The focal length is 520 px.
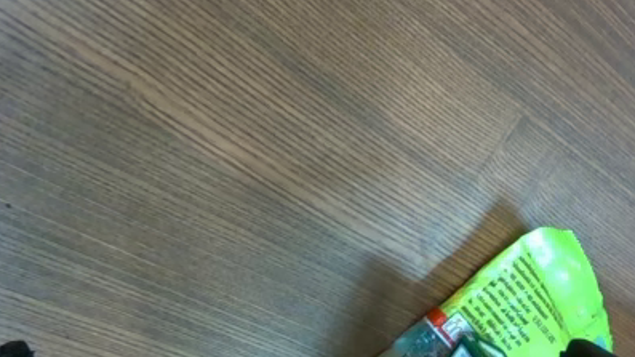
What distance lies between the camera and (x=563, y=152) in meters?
0.282

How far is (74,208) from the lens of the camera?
0.697 ft

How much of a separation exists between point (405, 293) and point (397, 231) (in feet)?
0.120

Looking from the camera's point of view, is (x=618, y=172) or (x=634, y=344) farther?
(x=634, y=344)

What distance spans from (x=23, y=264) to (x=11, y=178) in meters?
0.037

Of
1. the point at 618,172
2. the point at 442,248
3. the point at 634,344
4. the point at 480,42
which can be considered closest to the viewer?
the point at 480,42

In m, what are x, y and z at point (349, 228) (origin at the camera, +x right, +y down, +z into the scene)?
(0.015, 0.024, 0.254)

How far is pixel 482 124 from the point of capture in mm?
262

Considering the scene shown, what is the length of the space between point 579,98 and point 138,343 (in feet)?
0.830

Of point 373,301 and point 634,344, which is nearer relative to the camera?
point 373,301

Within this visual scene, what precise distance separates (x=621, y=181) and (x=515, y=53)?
0.107m

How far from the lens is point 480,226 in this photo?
27.7 centimetres

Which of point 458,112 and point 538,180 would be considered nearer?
point 458,112

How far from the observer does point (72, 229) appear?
214 millimetres

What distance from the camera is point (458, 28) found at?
24.4cm

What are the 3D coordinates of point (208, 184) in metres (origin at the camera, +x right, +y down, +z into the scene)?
(-0.048, 0.003, 0.227)

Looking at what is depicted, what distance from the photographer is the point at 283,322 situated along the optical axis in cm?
25.6

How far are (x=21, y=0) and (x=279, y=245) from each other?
0.145 metres

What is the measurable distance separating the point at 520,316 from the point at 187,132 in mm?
192

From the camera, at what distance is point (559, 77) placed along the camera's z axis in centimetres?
26.8

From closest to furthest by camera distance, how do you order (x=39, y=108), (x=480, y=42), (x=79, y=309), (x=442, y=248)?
(x=39, y=108), (x=79, y=309), (x=480, y=42), (x=442, y=248)

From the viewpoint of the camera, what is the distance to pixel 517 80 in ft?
0.858

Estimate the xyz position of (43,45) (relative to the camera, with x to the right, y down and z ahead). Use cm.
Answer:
(-10.4, -5.0, 19.4)
